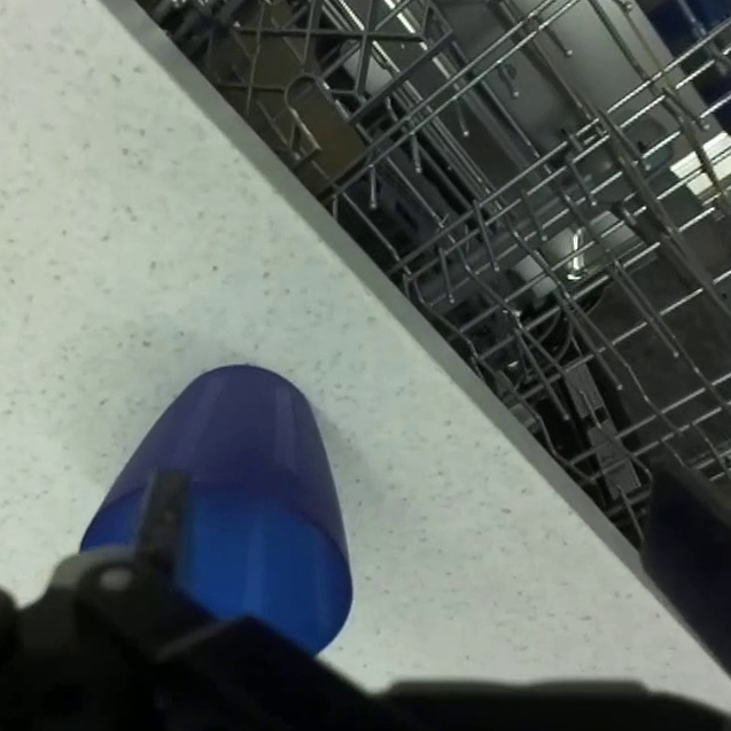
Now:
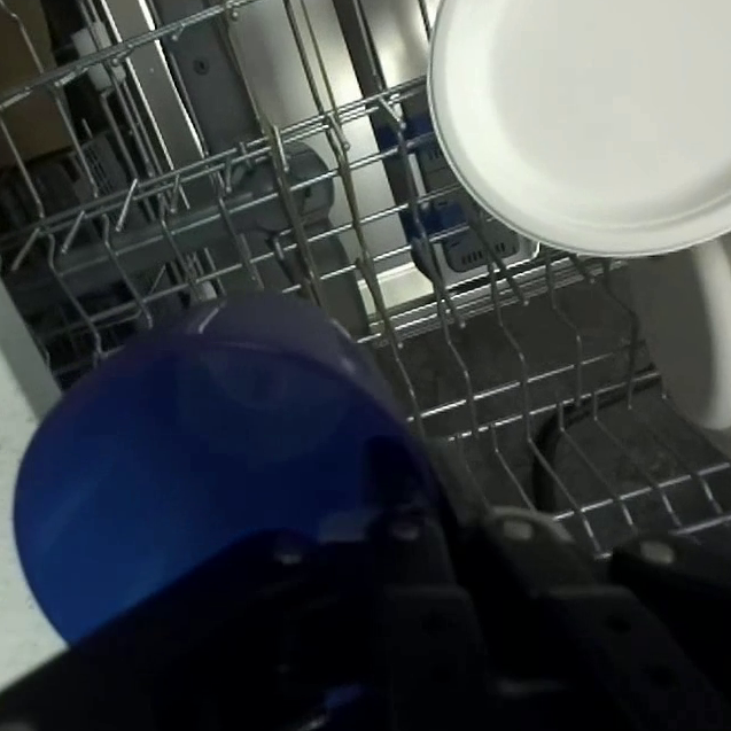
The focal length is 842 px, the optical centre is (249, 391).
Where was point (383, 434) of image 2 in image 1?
on the gripper
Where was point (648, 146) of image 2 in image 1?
out of view
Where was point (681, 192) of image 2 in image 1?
out of view
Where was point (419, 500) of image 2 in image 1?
on the gripper
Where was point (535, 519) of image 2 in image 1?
on the gripper
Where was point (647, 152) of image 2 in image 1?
out of view
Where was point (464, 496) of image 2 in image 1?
on the gripper
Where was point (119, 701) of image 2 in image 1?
on the gripper
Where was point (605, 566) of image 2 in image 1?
on the gripper
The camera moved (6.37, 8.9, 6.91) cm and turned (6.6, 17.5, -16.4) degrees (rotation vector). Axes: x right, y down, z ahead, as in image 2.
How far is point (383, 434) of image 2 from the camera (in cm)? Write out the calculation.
Same point in image 1: it moves with the camera, so can't triangulate
Depth by eye ≈ 16.4 cm
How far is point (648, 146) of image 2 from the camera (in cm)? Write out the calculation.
Same point in image 1: out of view, so can't triangulate
Depth by eye ≈ 37.8 cm
